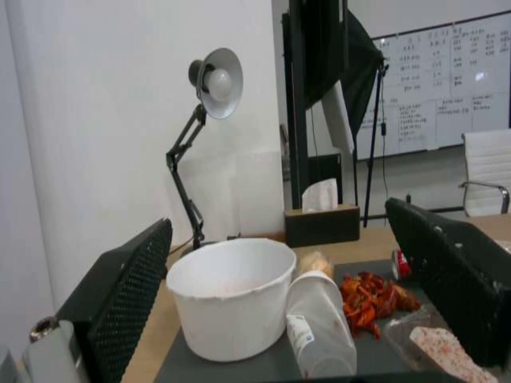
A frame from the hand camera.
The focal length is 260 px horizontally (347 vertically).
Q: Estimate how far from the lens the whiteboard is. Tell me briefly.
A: 2.47 m from the camera.
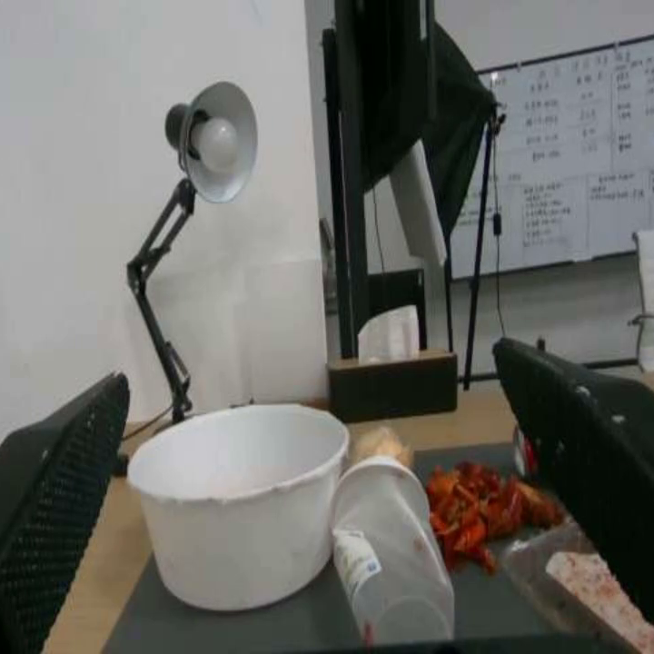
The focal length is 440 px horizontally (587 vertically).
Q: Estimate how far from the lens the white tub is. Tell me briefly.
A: 0.36 m from the camera.
